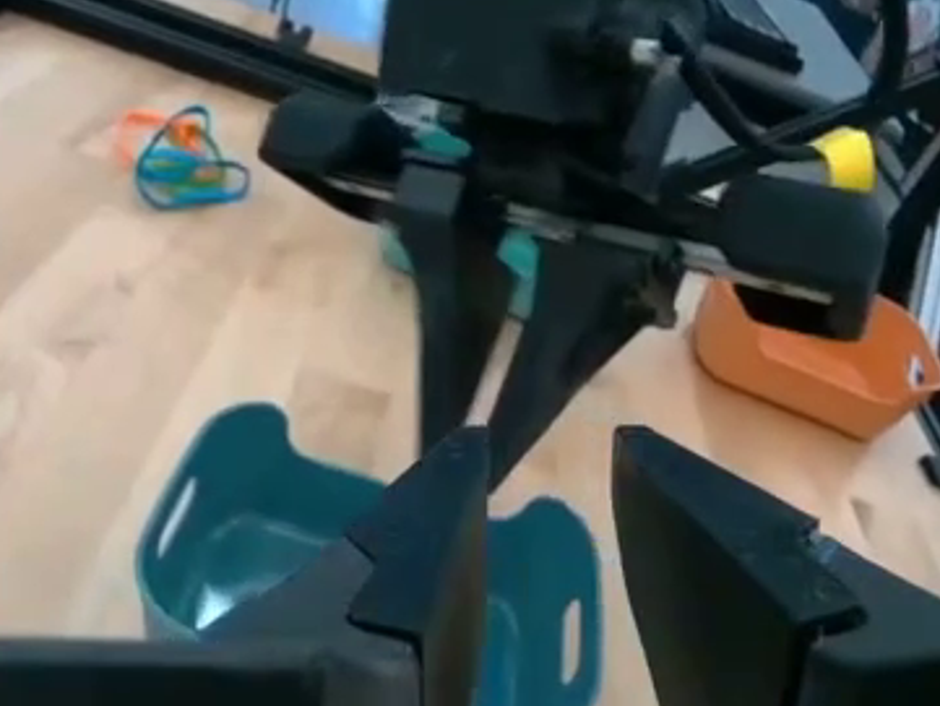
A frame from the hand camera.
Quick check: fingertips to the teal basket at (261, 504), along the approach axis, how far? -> approximately 20.0 centimeters
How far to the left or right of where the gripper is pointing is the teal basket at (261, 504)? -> left 9.6 centimeters
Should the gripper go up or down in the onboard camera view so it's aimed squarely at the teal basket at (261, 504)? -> down
